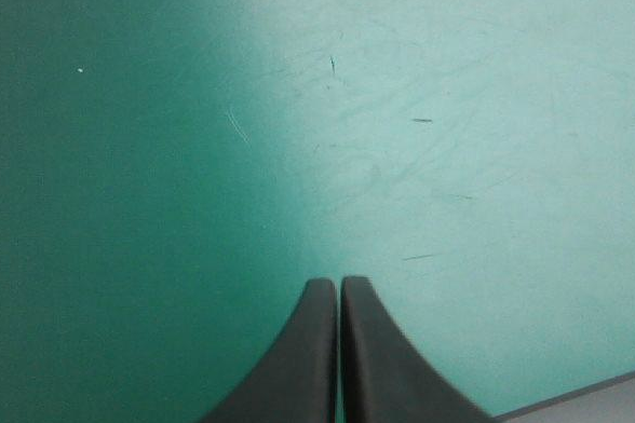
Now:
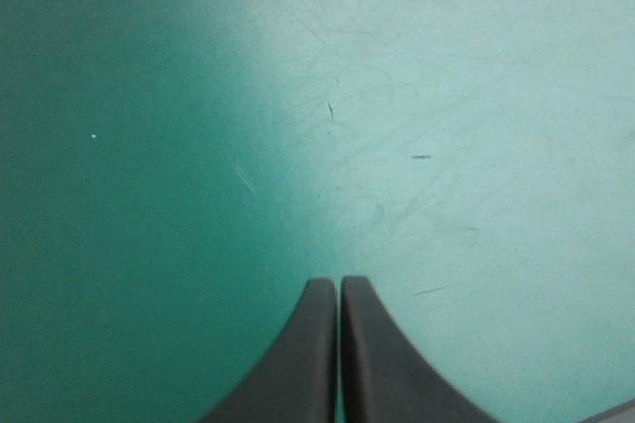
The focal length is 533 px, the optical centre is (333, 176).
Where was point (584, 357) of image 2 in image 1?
[569, 332]
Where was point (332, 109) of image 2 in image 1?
[334, 63]
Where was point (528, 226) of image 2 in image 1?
[525, 198]
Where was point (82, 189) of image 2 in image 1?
[65, 126]
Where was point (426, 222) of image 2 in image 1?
[422, 187]
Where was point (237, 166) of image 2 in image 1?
[230, 115]
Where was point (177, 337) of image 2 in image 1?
[159, 285]
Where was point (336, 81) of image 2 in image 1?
[340, 34]
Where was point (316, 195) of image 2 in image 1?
[312, 152]
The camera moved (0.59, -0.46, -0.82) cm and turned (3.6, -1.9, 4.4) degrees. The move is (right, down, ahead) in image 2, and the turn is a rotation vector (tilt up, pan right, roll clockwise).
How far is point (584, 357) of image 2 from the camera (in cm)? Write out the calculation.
Same point in image 1: (569, 332)
Lens distortion: small
Without the rotation = (569, 332) rotated by (-3.6, 1.9, -4.4) degrees = (608, 352)
Parallax in x = 608 - 584 = 24 px
Pixels from centre = 608 - 333 = 275 px
Depth = (focal length * move right - pixels from centre * move ahead) / parallax = (533 * 0.59 - 275 * (-0.82)) / 24 = (314.47 - (-225.5)) / 24 = 539.97 / 24 = 22.5 cm
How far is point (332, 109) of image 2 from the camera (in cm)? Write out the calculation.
Same point in image 1: (334, 63)
Lens distortion: small
Without the rotation = (334, 63) rotated by (-3.6, 1.9, -4.4) degrees = (344, 97)
Parallax in x = 344 - 332 = 12 px
Pixels from centre = 344 - 333 = 11 px
Depth = (focal length * move right - pixels from centre * move ahead) / parallax = (533 * 0.59 - 11 * (-0.82)) / 12 = (314.47 - (-9.02)) / 12 = 323.49 / 12 = 27.0 cm
